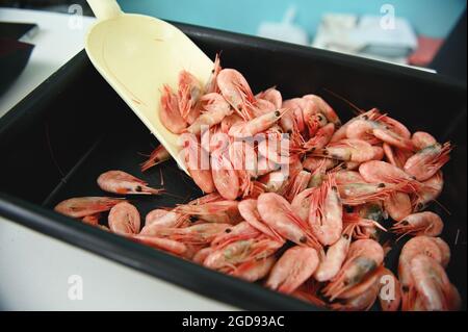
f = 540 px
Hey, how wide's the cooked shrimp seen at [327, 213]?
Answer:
3.3 cm.
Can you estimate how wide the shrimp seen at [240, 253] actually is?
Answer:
2.0 cm.
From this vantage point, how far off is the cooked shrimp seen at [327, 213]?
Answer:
53.2 cm.
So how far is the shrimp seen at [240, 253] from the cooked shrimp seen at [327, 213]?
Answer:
9.8 cm.
